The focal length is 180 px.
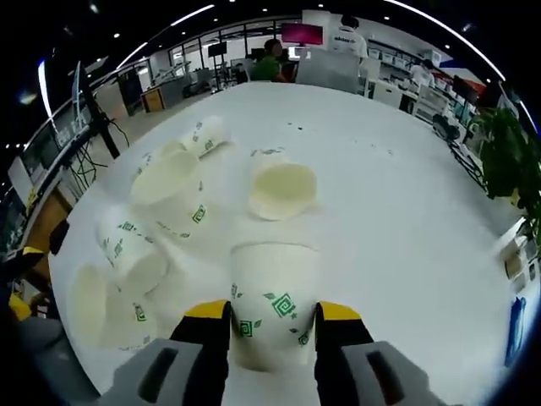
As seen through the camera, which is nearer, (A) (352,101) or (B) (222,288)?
(B) (222,288)

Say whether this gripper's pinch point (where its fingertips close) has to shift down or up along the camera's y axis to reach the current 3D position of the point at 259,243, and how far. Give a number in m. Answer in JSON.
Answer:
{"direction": "up", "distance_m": 0.025}

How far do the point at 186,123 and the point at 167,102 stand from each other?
407.0 cm

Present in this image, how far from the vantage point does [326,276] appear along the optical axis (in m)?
0.161

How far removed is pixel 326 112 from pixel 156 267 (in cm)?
54.3

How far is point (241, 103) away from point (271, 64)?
1.533 meters

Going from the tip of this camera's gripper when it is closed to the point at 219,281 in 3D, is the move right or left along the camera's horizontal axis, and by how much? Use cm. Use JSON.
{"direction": "left", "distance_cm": 6.3}

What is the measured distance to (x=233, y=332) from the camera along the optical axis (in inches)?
3.58

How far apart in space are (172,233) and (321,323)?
160 millimetres

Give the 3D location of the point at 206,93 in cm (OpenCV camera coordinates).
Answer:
(-164.0, -306.5, 345.6)

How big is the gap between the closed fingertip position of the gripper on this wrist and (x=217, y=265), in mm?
81

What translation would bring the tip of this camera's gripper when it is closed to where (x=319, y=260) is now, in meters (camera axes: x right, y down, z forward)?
(0.038, -0.009, 0.044)

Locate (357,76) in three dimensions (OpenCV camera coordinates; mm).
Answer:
(601, -970, 840)

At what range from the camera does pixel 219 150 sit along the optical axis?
310 millimetres

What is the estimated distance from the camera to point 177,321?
0.133 m

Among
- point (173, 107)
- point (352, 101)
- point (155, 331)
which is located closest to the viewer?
point (155, 331)

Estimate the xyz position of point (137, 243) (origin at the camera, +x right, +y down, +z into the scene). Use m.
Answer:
(-0.127, 0.026, 0.131)

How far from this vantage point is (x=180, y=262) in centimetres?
17.4

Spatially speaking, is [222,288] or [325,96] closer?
[222,288]

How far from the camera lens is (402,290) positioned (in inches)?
5.54

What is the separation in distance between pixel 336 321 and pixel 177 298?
152 millimetres

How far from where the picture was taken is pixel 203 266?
0.172m

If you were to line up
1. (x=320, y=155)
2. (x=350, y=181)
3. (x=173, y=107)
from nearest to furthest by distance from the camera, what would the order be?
1. (x=350, y=181)
2. (x=320, y=155)
3. (x=173, y=107)

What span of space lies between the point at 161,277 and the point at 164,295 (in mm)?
21

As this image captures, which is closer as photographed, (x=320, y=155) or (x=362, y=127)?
(x=320, y=155)

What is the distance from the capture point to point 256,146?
311mm

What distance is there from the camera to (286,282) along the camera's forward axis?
93 millimetres
